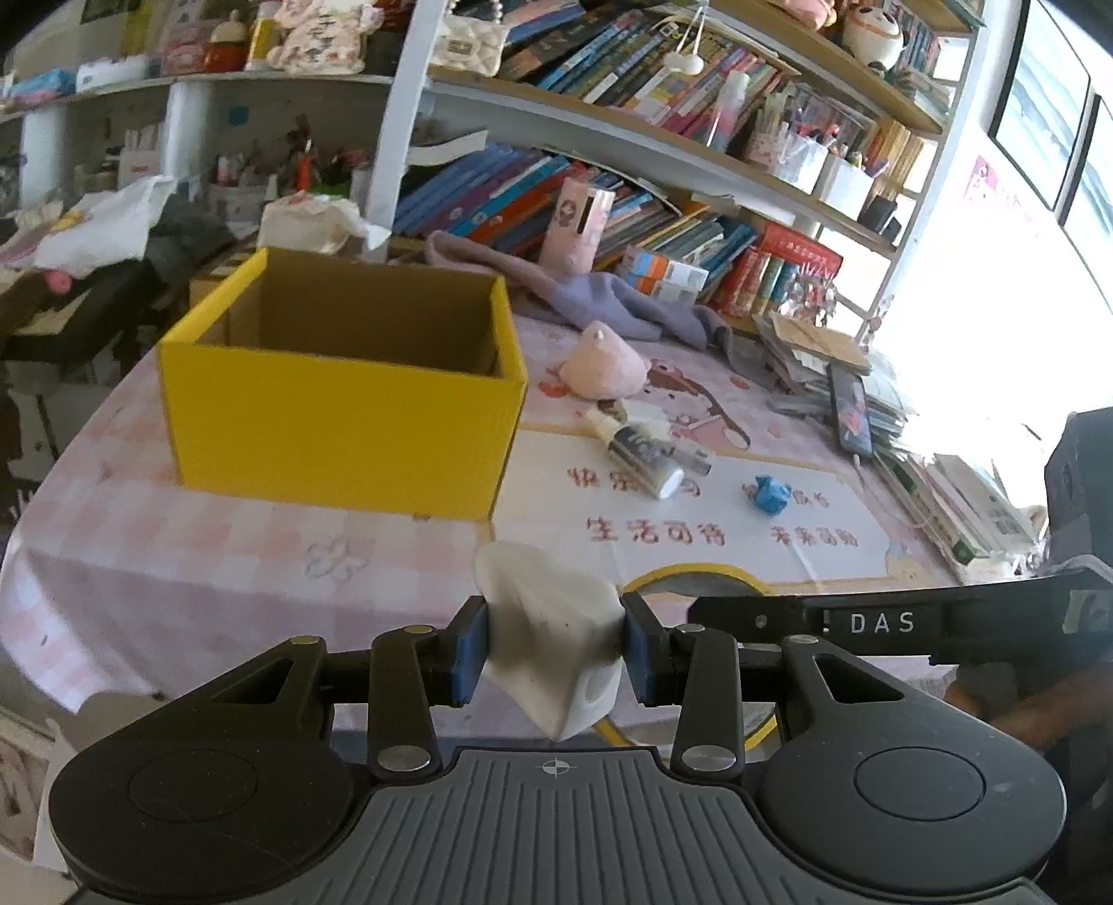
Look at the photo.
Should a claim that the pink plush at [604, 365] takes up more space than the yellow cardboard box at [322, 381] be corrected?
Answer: Yes
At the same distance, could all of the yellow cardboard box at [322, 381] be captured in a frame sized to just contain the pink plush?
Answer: No
